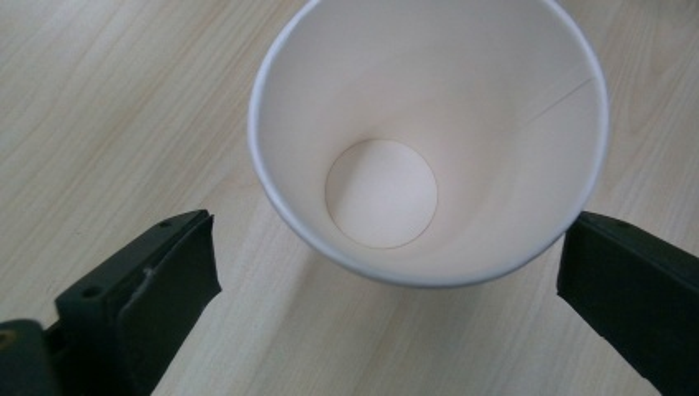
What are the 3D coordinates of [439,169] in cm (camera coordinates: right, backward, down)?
(4.6, -18.6, -1.5)

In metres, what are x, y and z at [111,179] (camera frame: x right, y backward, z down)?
(-0.128, -0.190, -0.010)

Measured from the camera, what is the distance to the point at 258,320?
7.13 inches

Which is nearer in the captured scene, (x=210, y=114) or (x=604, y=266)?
(x=604, y=266)

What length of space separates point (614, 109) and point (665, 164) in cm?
4.2

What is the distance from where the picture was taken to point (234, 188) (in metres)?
0.19

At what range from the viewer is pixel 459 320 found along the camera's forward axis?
0.19 meters

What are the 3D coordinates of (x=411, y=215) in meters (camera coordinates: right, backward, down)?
(0.033, -0.196, 0.009)

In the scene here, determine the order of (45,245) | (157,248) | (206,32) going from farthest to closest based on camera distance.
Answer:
(206,32) > (45,245) > (157,248)

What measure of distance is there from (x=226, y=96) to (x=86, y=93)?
7.7cm

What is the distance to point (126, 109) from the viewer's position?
0.646ft

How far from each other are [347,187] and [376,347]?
0.278ft

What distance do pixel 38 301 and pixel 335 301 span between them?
0.15 metres

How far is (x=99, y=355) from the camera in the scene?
0.06 m

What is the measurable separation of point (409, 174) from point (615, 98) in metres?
0.14

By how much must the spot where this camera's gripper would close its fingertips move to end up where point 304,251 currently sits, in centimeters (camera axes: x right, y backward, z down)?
(-3.4, -7.5, 2.1)

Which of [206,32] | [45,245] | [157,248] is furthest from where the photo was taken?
[206,32]

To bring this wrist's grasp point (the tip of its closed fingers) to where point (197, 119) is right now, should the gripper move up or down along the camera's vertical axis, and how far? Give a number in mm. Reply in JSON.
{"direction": "up", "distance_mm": 51}

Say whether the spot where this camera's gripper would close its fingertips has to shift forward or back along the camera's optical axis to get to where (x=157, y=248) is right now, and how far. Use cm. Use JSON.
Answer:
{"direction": "back", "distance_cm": 4.4}

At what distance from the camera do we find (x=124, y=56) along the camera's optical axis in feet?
0.66

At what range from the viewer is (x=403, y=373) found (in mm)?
180

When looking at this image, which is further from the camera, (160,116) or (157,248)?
(160,116)

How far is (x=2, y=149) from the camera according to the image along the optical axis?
0.19 m

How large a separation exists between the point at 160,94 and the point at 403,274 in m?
0.18

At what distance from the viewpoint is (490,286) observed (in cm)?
19.0

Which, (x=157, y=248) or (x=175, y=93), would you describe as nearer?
(x=157, y=248)

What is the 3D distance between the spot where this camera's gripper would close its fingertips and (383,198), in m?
0.08
